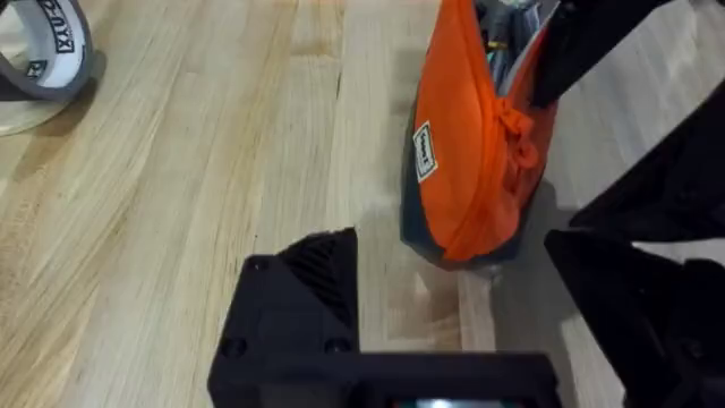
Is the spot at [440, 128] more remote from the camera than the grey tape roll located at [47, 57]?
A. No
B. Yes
A

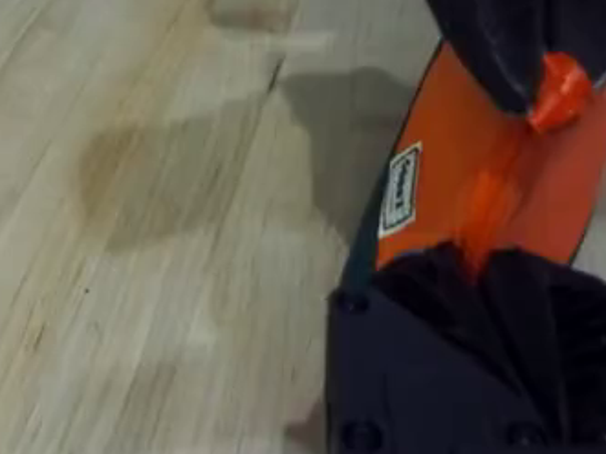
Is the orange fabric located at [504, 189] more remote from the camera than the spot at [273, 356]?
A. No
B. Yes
A

